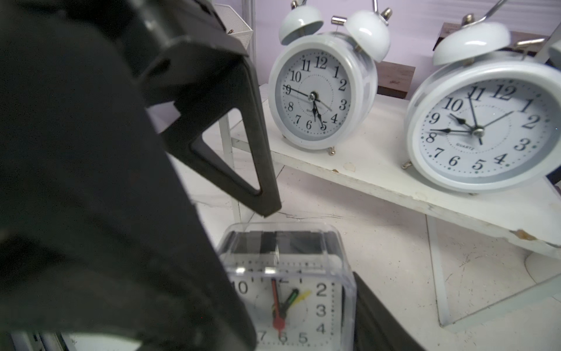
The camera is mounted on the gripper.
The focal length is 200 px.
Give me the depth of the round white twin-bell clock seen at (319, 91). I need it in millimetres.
160 mm.
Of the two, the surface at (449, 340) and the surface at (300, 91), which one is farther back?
The surface at (449, 340).
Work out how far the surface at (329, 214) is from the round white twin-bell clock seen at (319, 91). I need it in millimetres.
231 mm.
